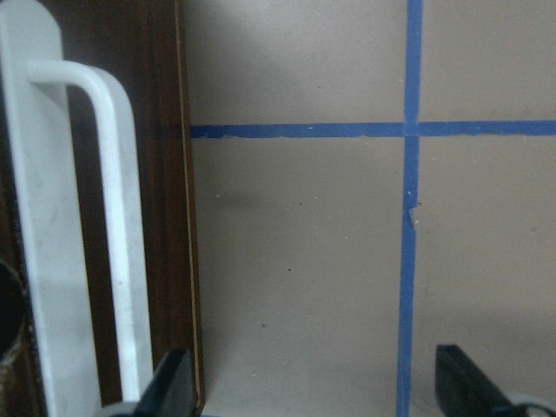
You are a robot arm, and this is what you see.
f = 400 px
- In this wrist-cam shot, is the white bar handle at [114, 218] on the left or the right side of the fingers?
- Left.
